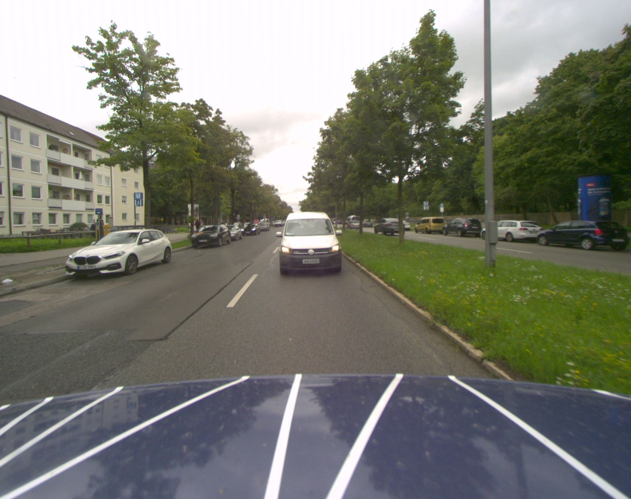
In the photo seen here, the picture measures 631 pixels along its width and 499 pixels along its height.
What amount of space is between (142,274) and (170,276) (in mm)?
1446

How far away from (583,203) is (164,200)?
63.9m

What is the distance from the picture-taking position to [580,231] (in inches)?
606

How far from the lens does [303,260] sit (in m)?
7.86

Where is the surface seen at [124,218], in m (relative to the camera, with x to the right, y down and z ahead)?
(-32.61, -5.41, 48.70)

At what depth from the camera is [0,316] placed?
18.8ft

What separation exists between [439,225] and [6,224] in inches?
1727

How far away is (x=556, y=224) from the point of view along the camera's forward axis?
138 ft

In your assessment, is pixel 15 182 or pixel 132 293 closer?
pixel 132 293

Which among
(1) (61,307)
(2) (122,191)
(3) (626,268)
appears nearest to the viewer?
(1) (61,307)

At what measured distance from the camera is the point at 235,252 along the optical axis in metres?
16.6

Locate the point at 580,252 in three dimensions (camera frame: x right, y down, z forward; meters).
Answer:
(12.46, 0.09, 14.90)

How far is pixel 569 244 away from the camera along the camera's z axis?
16.0m

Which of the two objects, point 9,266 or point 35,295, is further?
point 9,266

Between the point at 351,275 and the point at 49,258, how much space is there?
45.8 feet

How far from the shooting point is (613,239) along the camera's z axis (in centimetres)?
1457

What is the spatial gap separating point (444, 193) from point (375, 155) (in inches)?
2724

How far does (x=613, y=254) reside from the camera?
569 inches

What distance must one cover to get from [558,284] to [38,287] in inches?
500

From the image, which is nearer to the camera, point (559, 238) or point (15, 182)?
point (559, 238)

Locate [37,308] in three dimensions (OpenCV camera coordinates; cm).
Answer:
(-605, 127, 626)

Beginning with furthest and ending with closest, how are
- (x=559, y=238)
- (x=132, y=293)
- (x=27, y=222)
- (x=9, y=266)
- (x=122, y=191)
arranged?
(x=122, y=191)
(x=27, y=222)
(x=559, y=238)
(x=9, y=266)
(x=132, y=293)

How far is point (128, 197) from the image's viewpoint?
49.6 metres
